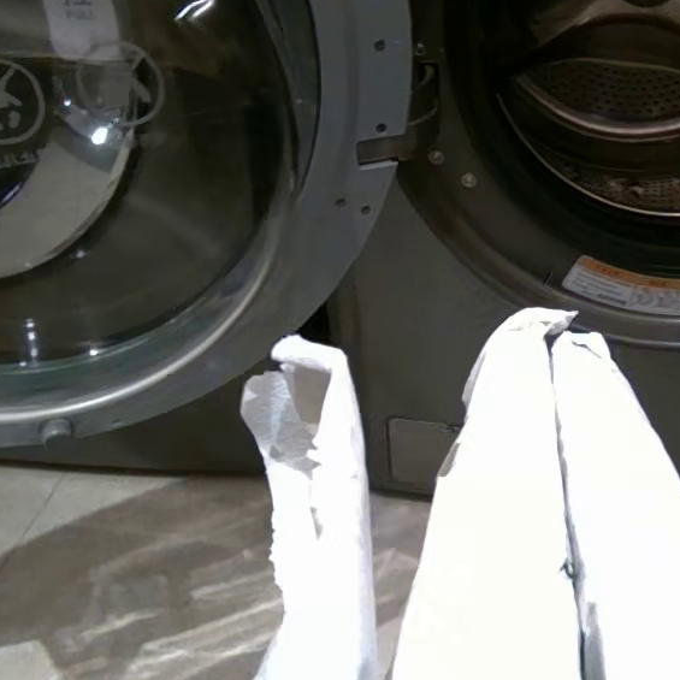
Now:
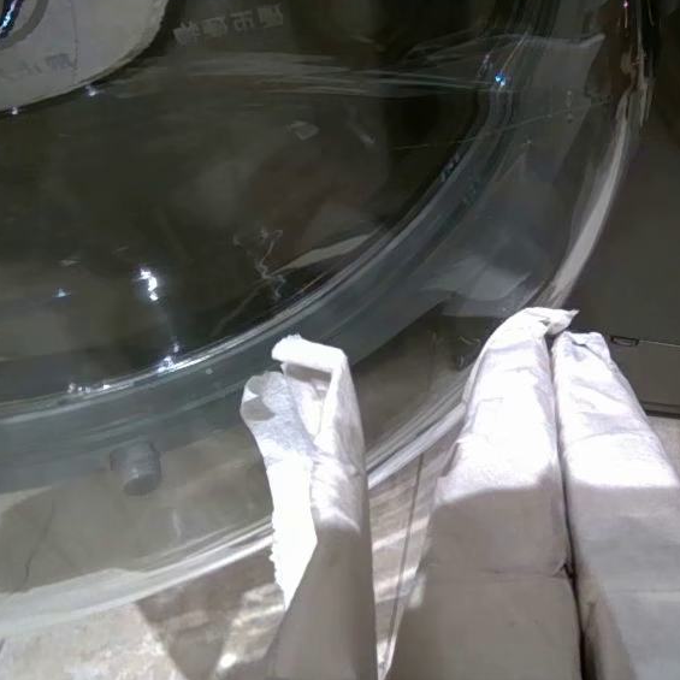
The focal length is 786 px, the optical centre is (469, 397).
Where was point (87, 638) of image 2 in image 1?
out of view
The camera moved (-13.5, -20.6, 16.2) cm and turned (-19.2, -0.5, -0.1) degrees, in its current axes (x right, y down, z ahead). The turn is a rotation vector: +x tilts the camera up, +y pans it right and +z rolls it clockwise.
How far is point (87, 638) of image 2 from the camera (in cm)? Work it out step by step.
Match in image 1: out of view, so can't triangulate
Estimated depth ≈ 69.6 cm
